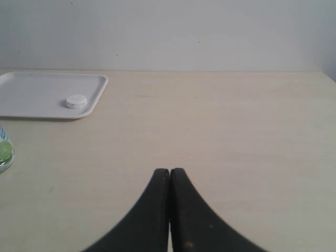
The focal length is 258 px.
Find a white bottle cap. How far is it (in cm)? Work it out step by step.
Location: (76, 101)
Endpoints: (66, 101), (87, 101)
Size in pixels = 87 − 66 = 21 px
Actual size ≈ 4.1 cm
Depth = focal length × actual size ÷ size in pixels = 258 × 4.1 ÷ 21 = 50.4 cm
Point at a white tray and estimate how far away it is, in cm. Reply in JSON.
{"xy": [31, 95], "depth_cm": 56.6}
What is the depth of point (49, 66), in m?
0.693
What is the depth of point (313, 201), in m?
0.341
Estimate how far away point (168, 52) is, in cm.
66.9
